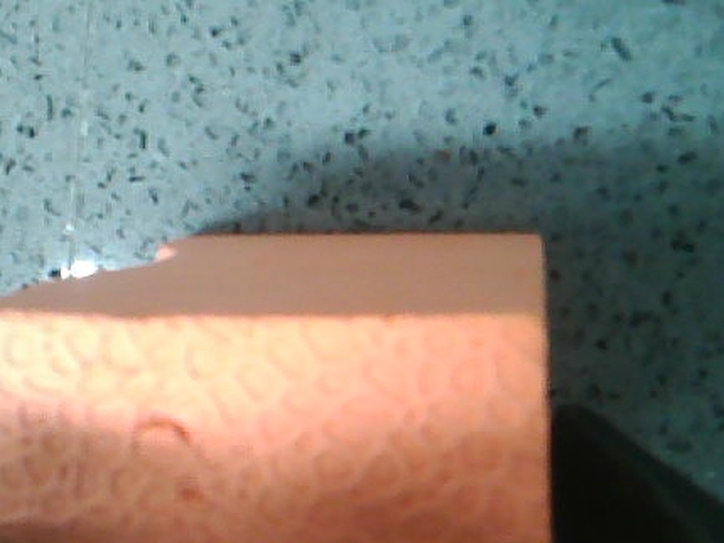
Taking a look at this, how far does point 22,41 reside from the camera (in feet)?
0.47

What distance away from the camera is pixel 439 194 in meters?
0.14

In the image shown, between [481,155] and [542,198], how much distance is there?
0.01m

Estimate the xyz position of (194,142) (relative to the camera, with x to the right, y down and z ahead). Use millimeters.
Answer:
(-29, -22, 141)

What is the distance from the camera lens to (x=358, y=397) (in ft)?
0.25

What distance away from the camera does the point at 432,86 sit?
13.3 cm

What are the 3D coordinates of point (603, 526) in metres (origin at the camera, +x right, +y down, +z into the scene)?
(0.027, 0.029, 0.100)

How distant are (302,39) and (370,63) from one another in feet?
0.04

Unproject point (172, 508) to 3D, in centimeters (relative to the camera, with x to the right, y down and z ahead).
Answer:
(-1.9, 2.4, 8.2)

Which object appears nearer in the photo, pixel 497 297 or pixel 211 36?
pixel 497 297

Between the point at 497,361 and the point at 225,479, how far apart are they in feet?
0.09

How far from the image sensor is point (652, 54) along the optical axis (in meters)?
0.13

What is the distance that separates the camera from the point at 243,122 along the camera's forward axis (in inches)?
5.47

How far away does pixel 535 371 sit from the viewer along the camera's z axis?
75 mm

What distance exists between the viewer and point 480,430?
76 millimetres

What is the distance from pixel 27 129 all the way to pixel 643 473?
0.376 ft

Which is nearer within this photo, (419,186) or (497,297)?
(497,297)

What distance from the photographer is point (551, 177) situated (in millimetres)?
132

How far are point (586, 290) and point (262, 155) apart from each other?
57 millimetres

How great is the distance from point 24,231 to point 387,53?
0.07 m

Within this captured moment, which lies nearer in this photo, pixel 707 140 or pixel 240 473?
pixel 240 473
